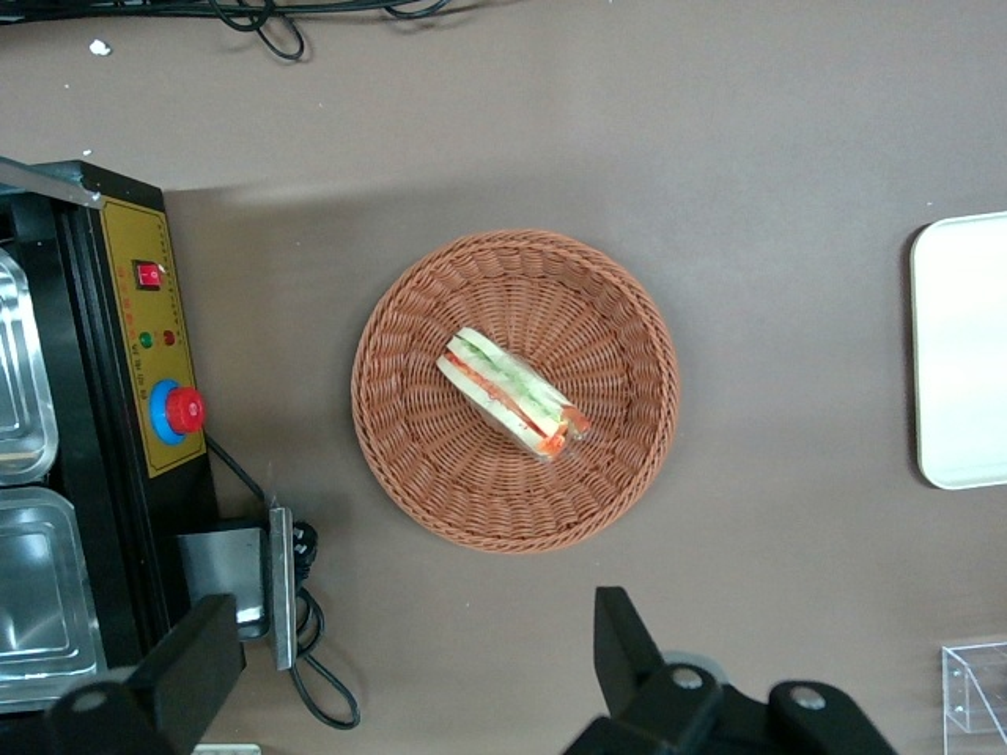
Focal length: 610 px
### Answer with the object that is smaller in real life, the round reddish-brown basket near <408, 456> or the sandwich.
The sandwich.

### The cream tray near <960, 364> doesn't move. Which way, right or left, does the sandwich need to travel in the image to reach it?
Right.

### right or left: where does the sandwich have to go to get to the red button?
Left.

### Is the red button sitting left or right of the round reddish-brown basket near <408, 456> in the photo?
Left.

